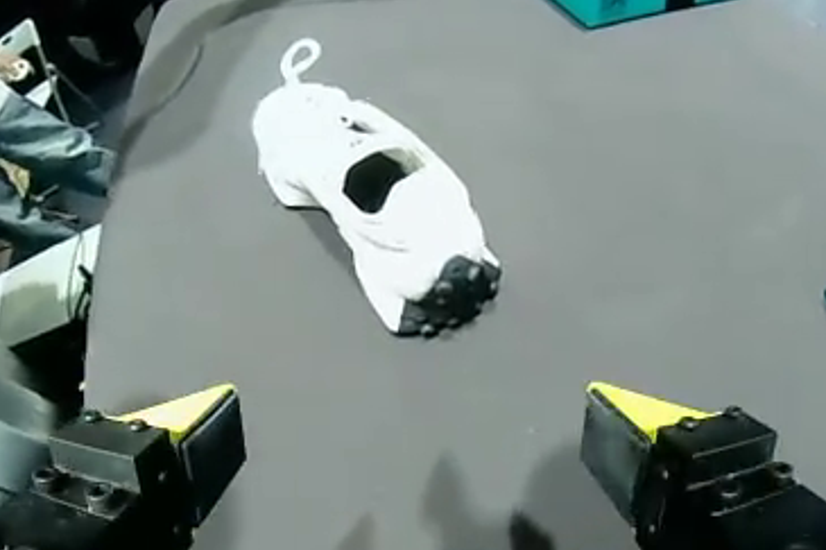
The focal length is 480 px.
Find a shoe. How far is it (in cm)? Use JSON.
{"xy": [336, 155], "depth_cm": 31.9}
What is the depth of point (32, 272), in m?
0.778
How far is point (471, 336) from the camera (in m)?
0.323
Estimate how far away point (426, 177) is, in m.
0.278
